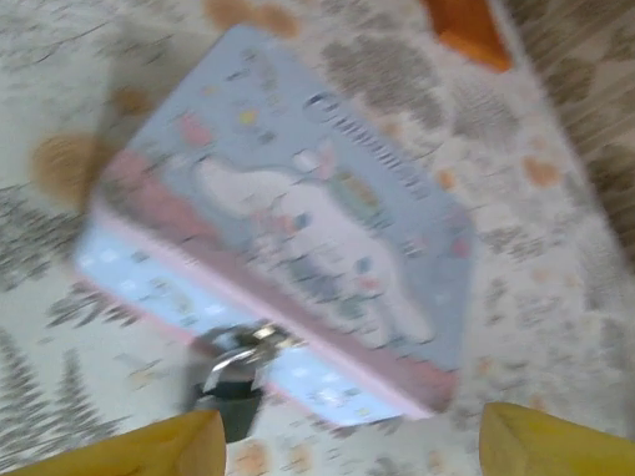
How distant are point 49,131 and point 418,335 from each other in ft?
0.66

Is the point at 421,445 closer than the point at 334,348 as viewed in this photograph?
No

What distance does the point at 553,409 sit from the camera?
382 millimetres

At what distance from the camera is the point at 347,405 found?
232 millimetres

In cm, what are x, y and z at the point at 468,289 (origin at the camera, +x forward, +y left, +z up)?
(25.5, -8.1, -2.8)

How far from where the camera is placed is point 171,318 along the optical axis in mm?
220

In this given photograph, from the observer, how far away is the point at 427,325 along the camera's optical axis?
226 mm

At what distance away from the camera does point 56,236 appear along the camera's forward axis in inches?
8.76

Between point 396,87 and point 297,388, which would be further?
point 396,87

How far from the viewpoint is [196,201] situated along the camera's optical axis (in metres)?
0.18

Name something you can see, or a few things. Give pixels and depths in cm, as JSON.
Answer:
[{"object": "dark block", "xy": [237, 389], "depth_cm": 21.0}]

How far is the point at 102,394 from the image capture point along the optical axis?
20.7 centimetres

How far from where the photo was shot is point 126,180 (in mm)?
169

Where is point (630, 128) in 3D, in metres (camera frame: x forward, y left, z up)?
(0.620, -0.414, 0.144)

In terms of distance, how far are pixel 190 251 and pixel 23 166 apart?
0.11m

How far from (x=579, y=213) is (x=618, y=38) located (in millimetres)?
257

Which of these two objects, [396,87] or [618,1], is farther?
[618,1]

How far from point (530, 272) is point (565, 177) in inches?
7.96
